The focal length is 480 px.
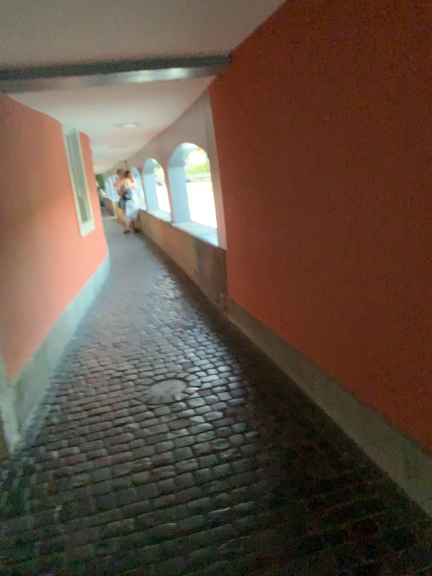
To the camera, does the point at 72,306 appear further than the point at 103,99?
Yes

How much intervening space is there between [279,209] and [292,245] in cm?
25

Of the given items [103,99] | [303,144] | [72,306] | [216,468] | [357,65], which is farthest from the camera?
[72,306]

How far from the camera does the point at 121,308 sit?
4930 mm

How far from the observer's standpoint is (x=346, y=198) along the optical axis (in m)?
2.07

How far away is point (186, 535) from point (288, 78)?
2130 millimetres

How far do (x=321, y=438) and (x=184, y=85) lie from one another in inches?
110

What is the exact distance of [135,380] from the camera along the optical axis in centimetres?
325

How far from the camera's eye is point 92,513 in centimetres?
202

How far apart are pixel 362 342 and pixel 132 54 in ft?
6.89

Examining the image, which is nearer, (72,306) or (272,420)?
(272,420)

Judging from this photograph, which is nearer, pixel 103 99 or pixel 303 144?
pixel 303 144

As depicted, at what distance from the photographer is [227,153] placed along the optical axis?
3.62m

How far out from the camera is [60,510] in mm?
2053

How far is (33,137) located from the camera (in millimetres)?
3883

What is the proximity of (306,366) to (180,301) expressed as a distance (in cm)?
238

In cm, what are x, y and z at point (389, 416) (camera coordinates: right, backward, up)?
(72, -200, -56)

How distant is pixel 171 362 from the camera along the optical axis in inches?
137

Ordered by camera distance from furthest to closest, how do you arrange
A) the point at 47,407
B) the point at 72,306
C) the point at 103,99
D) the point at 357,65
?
the point at 72,306, the point at 103,99, the point at 47,407, the point at 357,65

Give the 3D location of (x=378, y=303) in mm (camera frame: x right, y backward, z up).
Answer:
(659, -1948, -89)

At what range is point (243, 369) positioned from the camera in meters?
3.24

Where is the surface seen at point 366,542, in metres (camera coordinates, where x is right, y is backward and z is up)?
(0.54, -1.72, -0.93)

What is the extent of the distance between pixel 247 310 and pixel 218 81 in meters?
1.73
